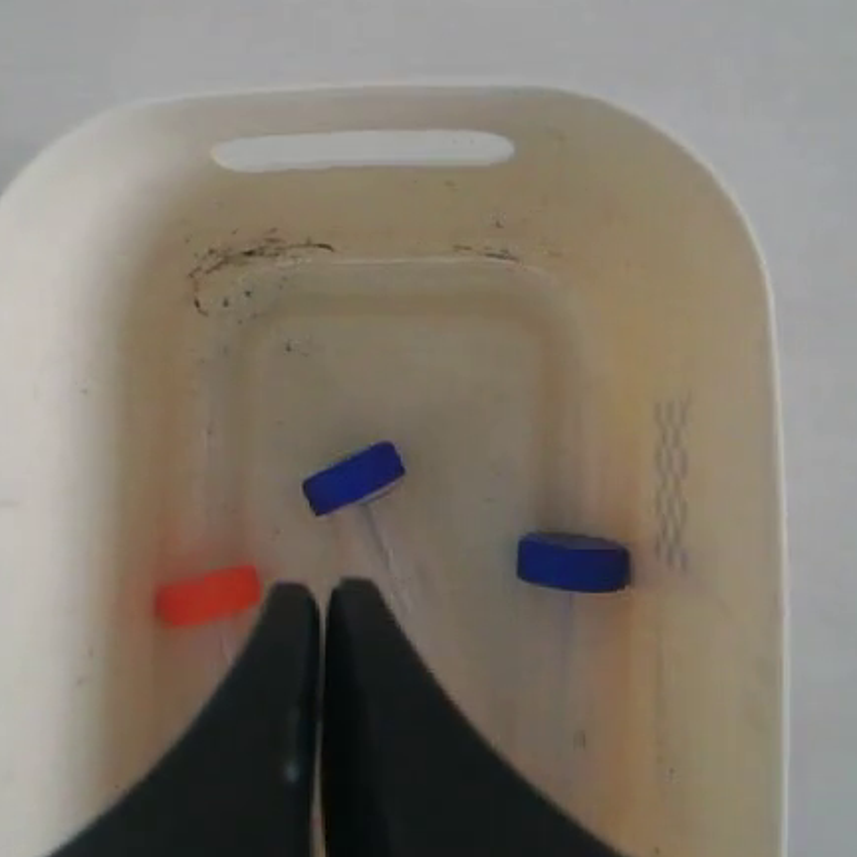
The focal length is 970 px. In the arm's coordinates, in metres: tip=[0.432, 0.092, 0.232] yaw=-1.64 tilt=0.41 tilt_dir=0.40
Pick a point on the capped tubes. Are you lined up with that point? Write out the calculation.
Capped tubes: pixel (354, 479)
Where the gripper would land: (439, 490)
Gap right in the picture ≈ -0.026 m
Gap up in the picture ≈ 0.005 m
Picture right, in the arm's axes = (cos(yaw), sin(yaw)) = (cos(-1.64), sin(-1.64)) = (-0.069, -0.998)
Picture up, in the arm's axes = (-sin(yaw), cos(yaw)) = (0.998, -0.069)
Move = gap right × picture right + gap up × picture up = -0.026 × (-0.069, -0.998) + 0.005 × (0.998, -0.069) = (0.007, 0.026) m
Target = tip + move = (0.432, 0.092) + (0.007, 0.026) = (0.439, 0.118) m
Distance to move = √(0.007² + 0.026²) = 0.027 m
Lined up (within 0.02 m)? 0.027 ≥ 0.02, so no
